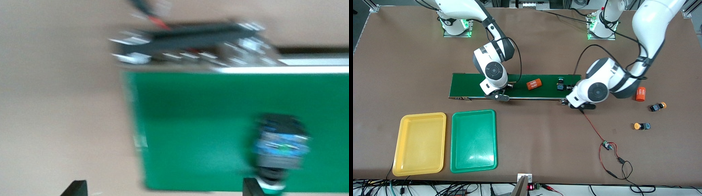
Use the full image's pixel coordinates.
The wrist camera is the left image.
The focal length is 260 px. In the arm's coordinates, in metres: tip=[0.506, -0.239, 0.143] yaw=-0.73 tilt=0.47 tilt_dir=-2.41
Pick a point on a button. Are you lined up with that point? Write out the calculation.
Button: at (280, 147)
Where the gripper would land: (175, 107)
Gap right in the picture ≈ 0.094 m
Gap up in the picture ≈ -0.034 m
Picture right, in the arm's axes = (cos(yaw), sin(yaw)) = (cos(-0.73), sin(-0.73)) = (0.745, -0.667)
Picture up, in the arm's axes = (-sin(yaw), cos(yaw)) = (0.667, 0.745)
Move = gap right · picture right + gap up · picture up = 0.094 · (0.745, -0.667) + (-0.034) · (0.667, 0.745) = (0.047, -0.088) m
Goal = tip + move = (0.506, -0.239) + (0.047, -0.088) = (0.553, -0.327) m
Distance to move = √(0.047² + (-0.088)²) = 0.100 m
Lined up (within 0.02 m)? 0.100 ≥ 0.02, so no
